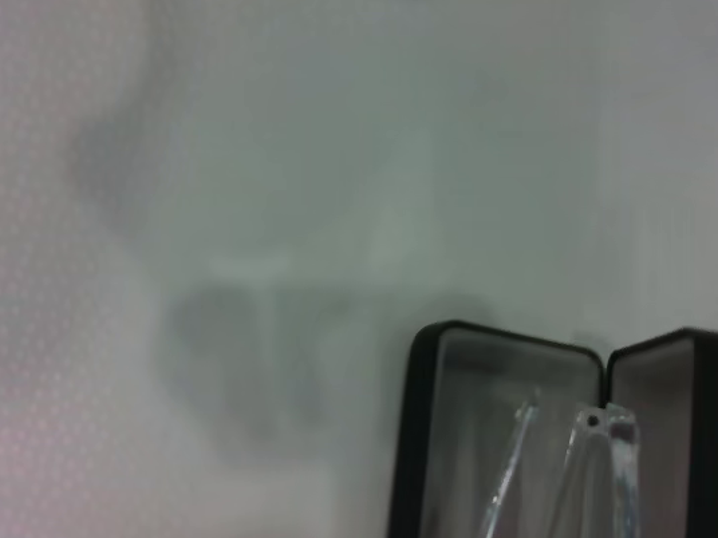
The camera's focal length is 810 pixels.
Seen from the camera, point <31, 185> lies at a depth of 7.3 in.
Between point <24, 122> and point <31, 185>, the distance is 0.6 in.
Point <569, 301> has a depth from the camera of 10.3 in.
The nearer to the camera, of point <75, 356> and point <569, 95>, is point <75, 356>.
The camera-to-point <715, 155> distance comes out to 12.0 in.
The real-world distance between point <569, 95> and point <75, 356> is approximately 7.0 in.
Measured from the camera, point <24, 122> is 7.3 in away.
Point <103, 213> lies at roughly 7.6 in from the camera.
